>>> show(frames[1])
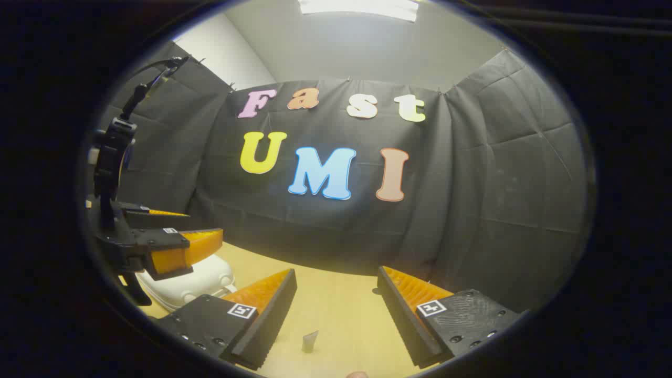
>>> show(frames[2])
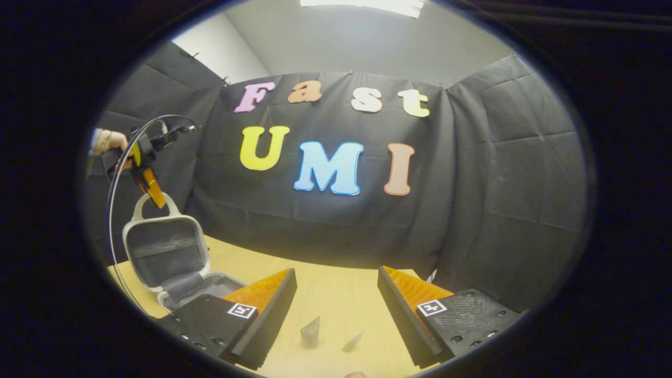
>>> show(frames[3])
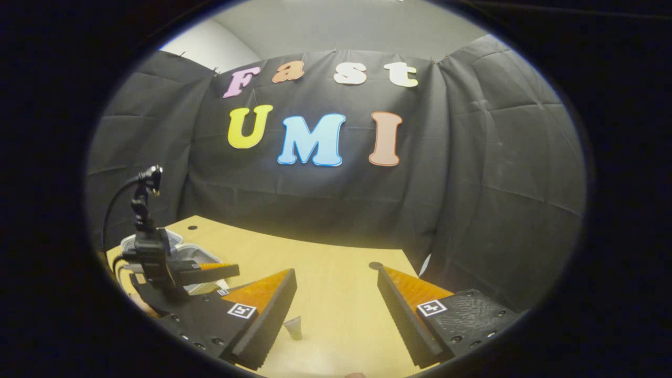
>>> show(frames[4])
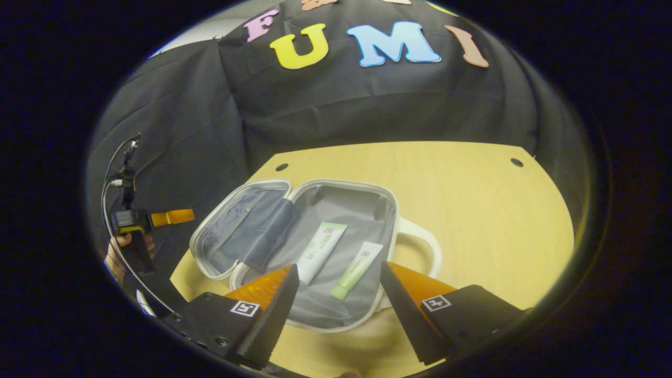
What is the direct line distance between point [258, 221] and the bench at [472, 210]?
467 millimetres
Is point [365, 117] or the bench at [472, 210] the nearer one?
the bench at [472, 210]
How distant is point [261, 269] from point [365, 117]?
726 millimetres
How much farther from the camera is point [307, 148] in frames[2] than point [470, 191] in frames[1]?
248 millimetres
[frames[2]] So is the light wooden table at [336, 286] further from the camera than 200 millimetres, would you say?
yes
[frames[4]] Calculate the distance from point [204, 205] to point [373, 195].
1066 millimetres
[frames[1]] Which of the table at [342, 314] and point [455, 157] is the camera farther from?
point [455, 157]
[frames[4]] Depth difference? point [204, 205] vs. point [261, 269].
589 millimetres
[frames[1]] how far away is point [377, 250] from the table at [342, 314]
462 millimetres
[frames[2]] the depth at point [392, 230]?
823 millimetres
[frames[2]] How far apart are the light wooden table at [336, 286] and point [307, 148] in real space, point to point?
765 millimetres
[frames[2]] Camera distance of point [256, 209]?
874 millimetres
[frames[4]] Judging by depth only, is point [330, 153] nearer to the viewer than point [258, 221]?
no
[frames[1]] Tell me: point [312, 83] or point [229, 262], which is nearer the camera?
point [229, 262]
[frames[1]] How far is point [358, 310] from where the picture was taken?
418 millimetres
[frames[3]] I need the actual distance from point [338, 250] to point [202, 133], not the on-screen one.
1262 millimetres
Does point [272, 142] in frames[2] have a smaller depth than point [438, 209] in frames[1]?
no
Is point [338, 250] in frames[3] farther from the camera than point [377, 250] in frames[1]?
no
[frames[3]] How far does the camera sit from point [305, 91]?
776 millimetres
